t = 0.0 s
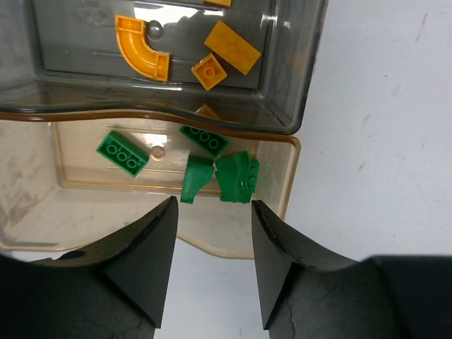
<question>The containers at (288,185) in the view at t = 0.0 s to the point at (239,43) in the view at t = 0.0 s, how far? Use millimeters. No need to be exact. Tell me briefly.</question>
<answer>Close to 90 mm.</answer>
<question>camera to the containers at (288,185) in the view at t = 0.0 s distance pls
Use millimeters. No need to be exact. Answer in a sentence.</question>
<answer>I'd estimate 152 mm.</answer>
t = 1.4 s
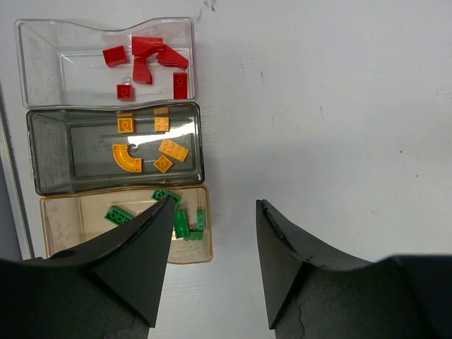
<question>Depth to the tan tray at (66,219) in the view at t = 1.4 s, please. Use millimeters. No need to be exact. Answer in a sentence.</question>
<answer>That's 308 mm.</answer>
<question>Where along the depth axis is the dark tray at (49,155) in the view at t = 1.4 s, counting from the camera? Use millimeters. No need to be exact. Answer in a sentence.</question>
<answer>It's 285 mm away.</answer>
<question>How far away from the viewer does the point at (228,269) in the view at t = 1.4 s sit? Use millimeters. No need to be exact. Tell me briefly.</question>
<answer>354 mm or so.</answer>
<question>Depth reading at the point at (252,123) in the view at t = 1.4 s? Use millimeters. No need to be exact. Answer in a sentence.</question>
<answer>It's 341 mm away.</answer>
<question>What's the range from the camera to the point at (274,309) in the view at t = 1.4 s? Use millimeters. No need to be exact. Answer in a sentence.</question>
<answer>I'd say 102 mm.</answer>
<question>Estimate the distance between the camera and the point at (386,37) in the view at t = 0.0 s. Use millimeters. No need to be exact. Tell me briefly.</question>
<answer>Maybe 181 mm.</answer>
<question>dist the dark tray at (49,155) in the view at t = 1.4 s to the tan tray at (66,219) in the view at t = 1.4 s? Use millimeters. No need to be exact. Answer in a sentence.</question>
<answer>It comes to 74 mm.</answer>
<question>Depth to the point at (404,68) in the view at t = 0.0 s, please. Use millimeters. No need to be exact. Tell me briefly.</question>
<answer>Depth: 190 mm.</answer>
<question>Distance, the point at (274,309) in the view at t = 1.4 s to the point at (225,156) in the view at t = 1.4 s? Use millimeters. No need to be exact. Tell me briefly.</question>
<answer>250 mm or so.</answer>
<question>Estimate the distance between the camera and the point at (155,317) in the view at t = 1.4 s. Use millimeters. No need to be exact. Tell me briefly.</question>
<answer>120 mm from the camera.</answer>
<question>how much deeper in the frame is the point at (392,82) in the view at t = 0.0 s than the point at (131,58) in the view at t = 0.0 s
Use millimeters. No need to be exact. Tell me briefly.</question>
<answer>Around 26 mm deeper.</answer>
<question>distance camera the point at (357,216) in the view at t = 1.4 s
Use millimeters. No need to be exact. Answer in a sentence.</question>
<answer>Its depth is about 366 mm.</answer>
